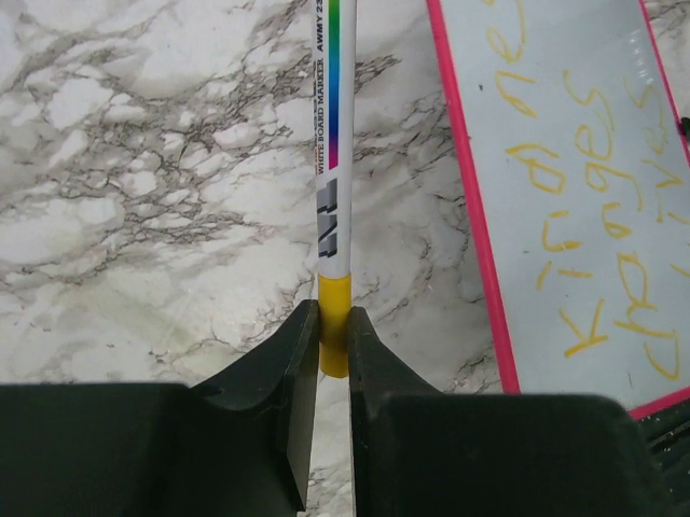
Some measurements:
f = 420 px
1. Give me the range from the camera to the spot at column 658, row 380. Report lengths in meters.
0.252m.
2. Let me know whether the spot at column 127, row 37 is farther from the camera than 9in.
Yes.
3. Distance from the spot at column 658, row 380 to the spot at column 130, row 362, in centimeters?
37.6cm.
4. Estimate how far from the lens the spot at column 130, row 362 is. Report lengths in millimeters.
343mm.
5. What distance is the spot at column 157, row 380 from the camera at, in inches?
13.5in.
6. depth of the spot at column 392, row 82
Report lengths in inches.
15.3in.
